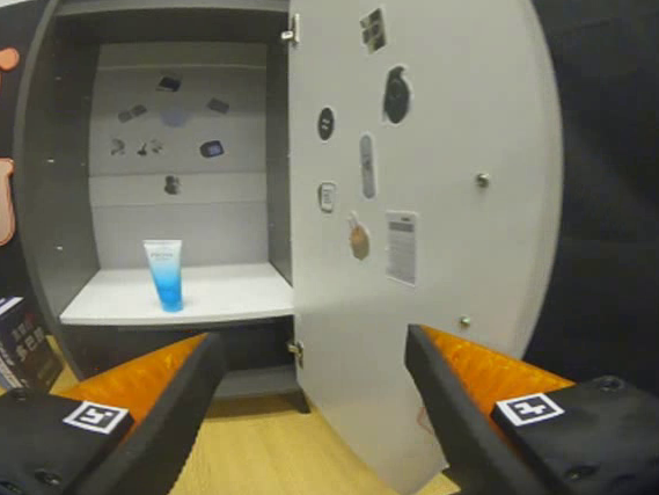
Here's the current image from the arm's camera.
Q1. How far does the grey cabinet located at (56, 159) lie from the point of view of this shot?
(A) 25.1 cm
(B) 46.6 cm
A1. B

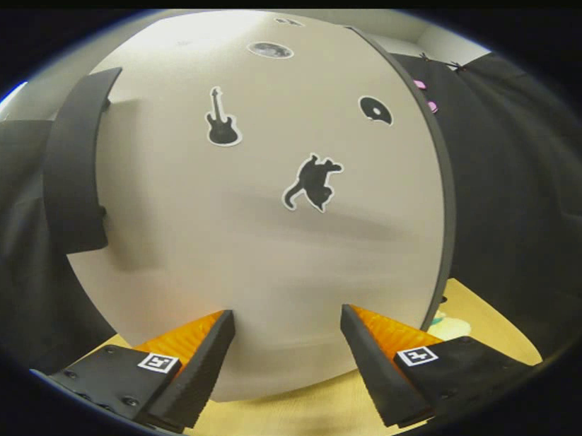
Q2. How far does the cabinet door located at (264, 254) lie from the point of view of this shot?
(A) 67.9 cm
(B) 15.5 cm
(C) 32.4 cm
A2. B

